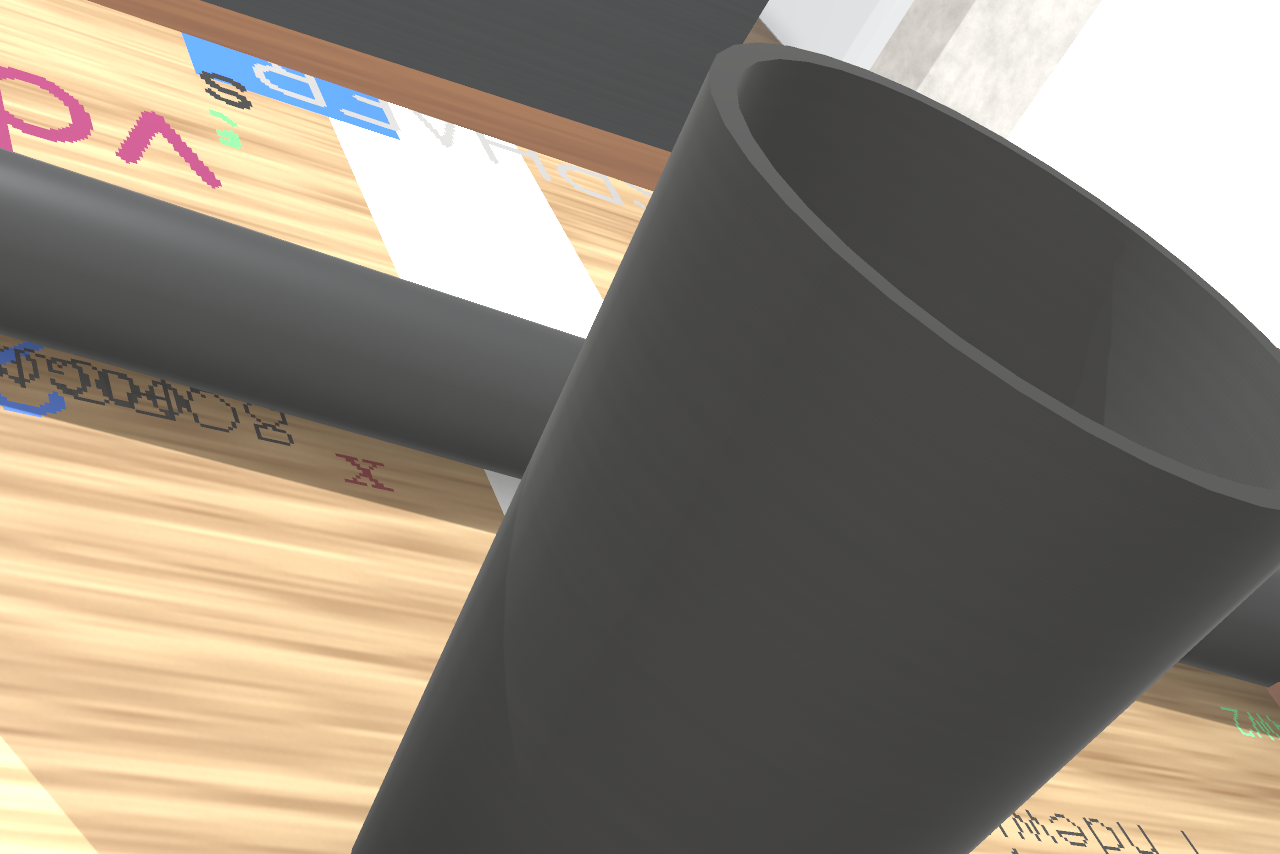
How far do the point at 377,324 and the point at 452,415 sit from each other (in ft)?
0.062

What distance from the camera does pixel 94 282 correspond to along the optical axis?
26.4 cm

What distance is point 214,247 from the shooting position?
0.274 metres

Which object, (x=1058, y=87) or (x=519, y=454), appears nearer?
(x=519, y=454)

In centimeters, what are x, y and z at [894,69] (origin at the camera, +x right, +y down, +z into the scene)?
(52.1, -73.2, 398.4)

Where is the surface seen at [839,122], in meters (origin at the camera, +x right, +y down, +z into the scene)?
(0.022, -0.033, 0.213)

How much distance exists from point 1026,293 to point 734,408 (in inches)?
2.62

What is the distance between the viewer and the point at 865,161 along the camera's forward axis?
0.712 feet

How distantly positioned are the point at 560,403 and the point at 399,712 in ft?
0.238

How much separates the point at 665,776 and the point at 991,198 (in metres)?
0.079

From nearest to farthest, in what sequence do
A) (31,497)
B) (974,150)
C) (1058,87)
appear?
(974,150)
(31,497)
(1058,87)

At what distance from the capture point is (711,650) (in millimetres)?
177

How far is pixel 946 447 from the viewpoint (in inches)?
6.29

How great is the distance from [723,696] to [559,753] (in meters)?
0.021

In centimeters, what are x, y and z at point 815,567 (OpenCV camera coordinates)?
(1.5, 1.2, 16.9)

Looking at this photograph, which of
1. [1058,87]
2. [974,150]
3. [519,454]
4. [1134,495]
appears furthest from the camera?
[1058,87]

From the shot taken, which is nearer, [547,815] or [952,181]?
[547,815]

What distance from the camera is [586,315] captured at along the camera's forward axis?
0.382 m

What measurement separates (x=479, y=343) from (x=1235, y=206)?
1805 mm

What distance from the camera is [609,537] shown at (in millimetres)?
182

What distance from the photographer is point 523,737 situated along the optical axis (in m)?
0.193

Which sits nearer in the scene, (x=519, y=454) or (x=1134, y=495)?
(x=1134, y=495)

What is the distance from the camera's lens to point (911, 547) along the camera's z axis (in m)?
0.165
